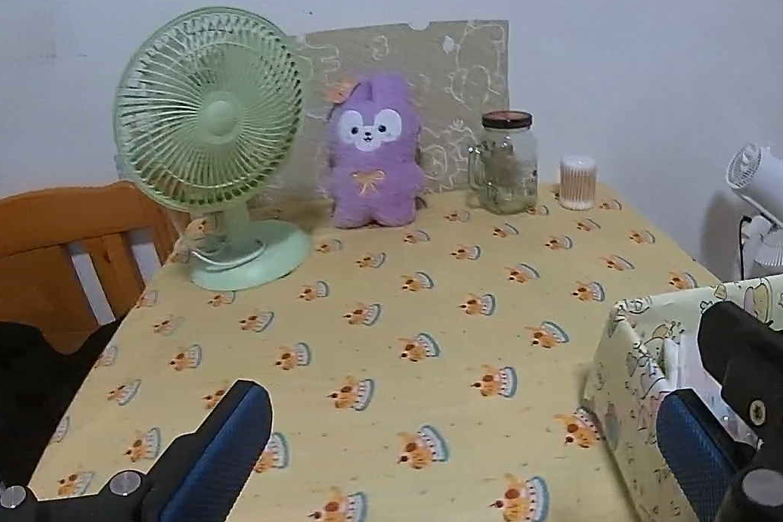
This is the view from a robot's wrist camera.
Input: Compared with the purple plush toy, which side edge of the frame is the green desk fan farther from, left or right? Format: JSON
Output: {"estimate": "right"}
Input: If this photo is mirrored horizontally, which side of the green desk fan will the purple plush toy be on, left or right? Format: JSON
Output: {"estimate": "left"}
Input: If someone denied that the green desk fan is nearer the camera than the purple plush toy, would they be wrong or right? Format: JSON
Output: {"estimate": "wrong"}
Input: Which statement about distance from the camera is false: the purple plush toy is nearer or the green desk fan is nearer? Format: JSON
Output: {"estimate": "the purple plush toy is nearer"}
